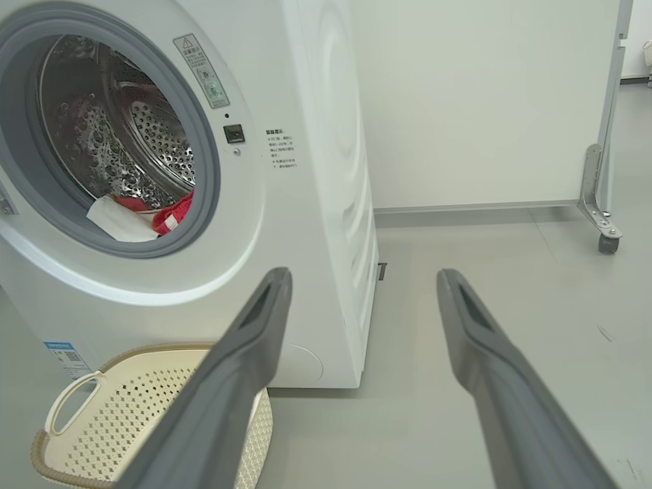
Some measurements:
Compared with the point at (x=23, y=394), is the point at (x=22, y=15) farther from the camera?
1) Yes
2) No
2) No
Which is further off, the point at (x=448, y=154) or the point at (x=253, y=161)?
1) the point at (x=253, y=161)
2) the point at (x=448, y=154)
2) the point at (x=448, y=154)
Estimate the distance between the camera and the point at (x=565, y=348).
1) 24.1 inches
2) 41.9 inches
1) 24.1 inches
Is the point at (x=543, y=39) more than 60 inches from where the picture was taken?
1) Yes
2) No
2) No
60 inches — is the point at (x=525, y=101) closer than that to the camera?
1) No
2) Yes
2) Yes
